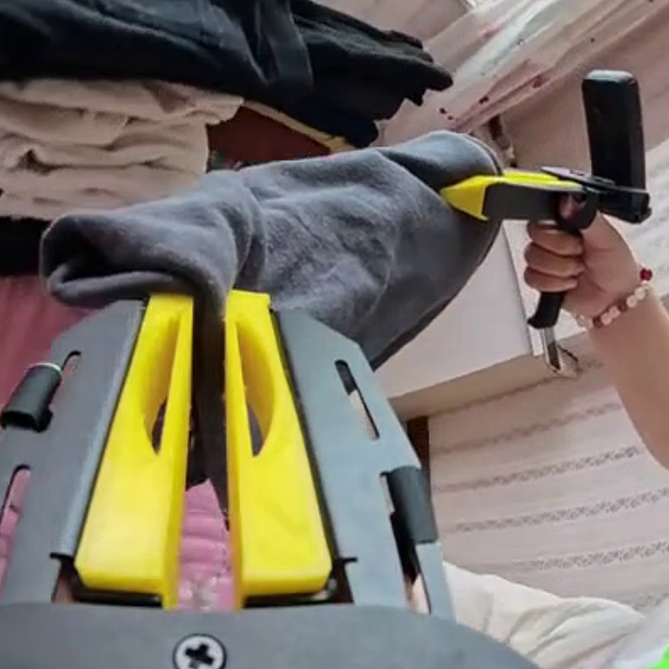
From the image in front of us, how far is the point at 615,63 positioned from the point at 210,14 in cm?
175.3

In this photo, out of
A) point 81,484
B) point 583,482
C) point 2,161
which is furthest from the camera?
point 583,482

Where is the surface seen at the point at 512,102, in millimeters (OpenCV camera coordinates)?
(670, -790, 1538)

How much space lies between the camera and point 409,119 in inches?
62.85

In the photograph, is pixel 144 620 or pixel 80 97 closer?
pixel 144 620

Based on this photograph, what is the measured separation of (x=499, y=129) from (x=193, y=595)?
1714 millimetres

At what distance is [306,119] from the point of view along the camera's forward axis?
2.026ft

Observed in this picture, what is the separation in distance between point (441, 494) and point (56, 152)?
157.6 centimetres

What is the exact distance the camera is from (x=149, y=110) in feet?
1.154

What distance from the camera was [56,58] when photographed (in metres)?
0.255

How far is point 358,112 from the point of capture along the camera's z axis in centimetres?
63.5

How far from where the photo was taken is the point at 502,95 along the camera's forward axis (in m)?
1.509

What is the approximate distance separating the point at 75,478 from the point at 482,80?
1667 millimetres

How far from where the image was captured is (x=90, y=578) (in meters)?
0.057

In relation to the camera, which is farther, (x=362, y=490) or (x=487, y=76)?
(x=487, y=76)

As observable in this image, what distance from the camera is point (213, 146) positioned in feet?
2.037

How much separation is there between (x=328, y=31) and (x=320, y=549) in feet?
2.066

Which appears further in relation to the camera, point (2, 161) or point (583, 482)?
point (583, 482)

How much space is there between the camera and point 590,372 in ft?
4.491

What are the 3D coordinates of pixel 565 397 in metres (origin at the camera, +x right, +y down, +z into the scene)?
(0.713, 0.201, 1.405)

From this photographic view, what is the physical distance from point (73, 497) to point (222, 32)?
1.331ft

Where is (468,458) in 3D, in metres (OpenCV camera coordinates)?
(0.461, 0.416, 1.584)

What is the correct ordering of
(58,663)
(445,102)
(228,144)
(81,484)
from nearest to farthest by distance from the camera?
(58,663) < (81,484) < (228,144) < (445,102)
